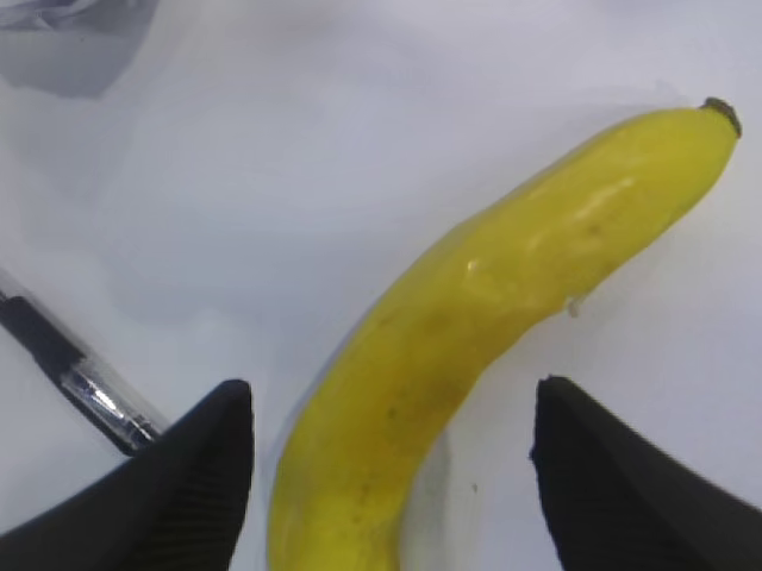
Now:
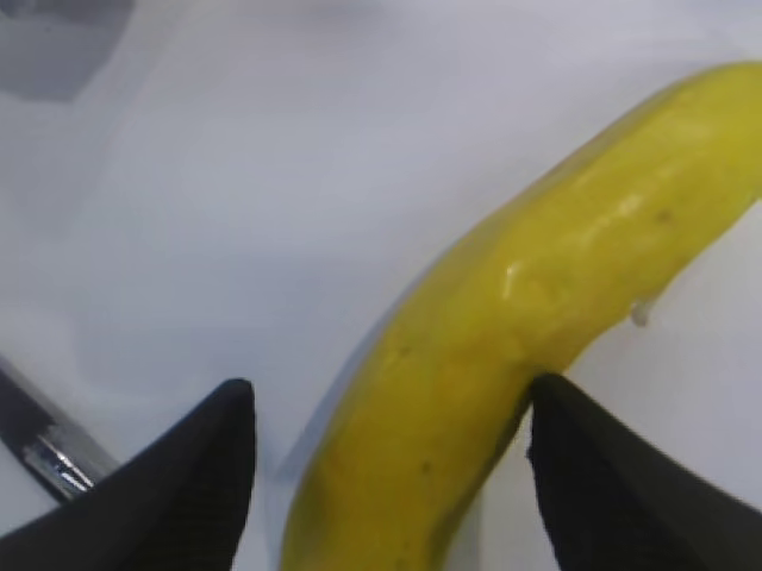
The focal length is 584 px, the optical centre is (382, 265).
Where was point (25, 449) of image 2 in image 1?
[61, 376]
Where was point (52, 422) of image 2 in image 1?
[84, 356]
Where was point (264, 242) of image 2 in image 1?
[256, 209]
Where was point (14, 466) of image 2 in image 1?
[51, 395]
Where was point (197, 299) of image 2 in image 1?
[201, 256]
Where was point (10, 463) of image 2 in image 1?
[47, 392]
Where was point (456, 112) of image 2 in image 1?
[411, 102]
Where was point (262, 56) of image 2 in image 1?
[254, 59]
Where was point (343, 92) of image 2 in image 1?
[320, 87]
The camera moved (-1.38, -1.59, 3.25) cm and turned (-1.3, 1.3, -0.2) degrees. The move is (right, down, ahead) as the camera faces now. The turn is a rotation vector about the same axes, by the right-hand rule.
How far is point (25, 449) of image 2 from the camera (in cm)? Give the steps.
Match in image 1: (61, 376)
Lens distortion: small
With the camera's turn undone = (61, 376) rotated by (1.3, -1.3, 0.2) degrees = (45, 363)
Parallax in y = 363 - 449 = -86 px
Pixels from centre = 363 - 265 = 98 px
Depth = (focal length * move down - pixels from centre * move ahead) / parallax = (584 * (-1.59) - 98 * 3.25) / (-86) = (-928.56 - 318.5) / (-86) = -1247.06 / (-86) = 14.5 cm
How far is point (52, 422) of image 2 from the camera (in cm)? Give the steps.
Match in image 1: (84, 356)
Lens distortion: small
With the camera's turn undone = (84, 356) rotated by (1.3, -1.3, 0.2) degrees = (68, 342)
Parallax in y = 342 - 422 = -80 px
Pixels from centre = 342 - 265 = 77 px
Depth = (focal length * move down - pixels from centre * move ahead) / parallax = (584 * (-1.59) - 77 * 3.25) / (-80) = (-928.56 - 250.25) / (-80) = -1178.81 / (-80) = 14.7 cm
